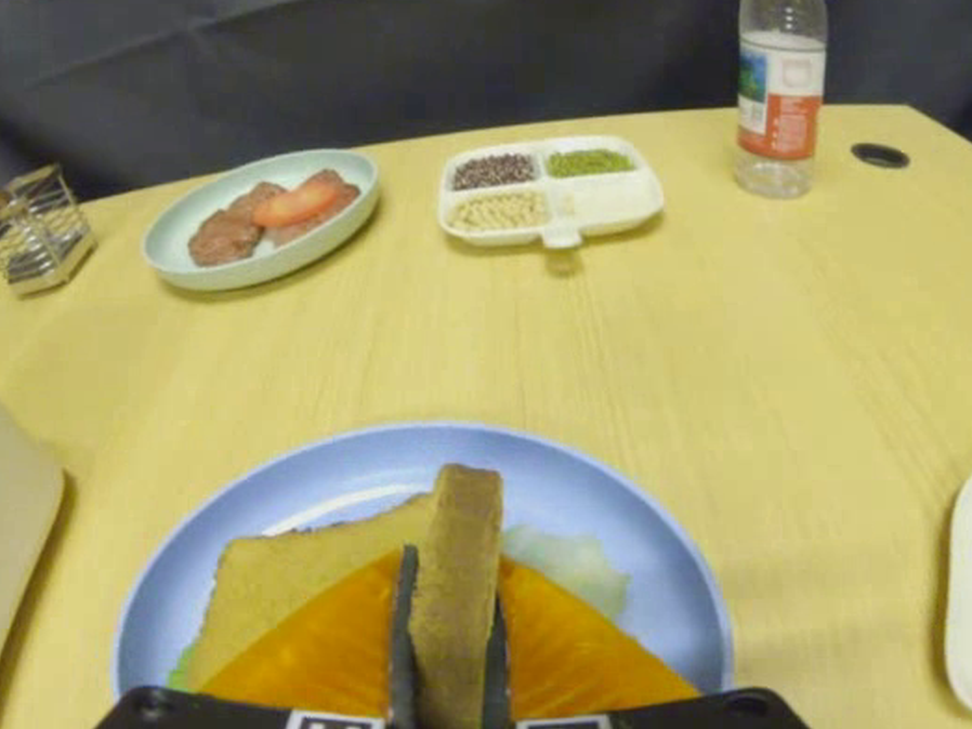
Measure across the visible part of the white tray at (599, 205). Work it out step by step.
Real size ≈ 16.2 cm
Opposite edges: (438, 208), (658, 181)
Apparent size = sqrt((658 - 438)^2 + (208 - 181)^2) = 222 px
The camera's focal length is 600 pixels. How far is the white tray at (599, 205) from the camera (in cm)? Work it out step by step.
Distance = focal length * real size / apparent size = 600 * 16.2 / 222 = 43.8 cm
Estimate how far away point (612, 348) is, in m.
0.294
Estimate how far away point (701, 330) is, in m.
0.294
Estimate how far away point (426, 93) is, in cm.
68.5
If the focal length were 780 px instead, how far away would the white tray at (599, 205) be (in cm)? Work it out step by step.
Distance = focal length * real size / apparent size = 780 * 16.2 / 222 = 56.9 cm
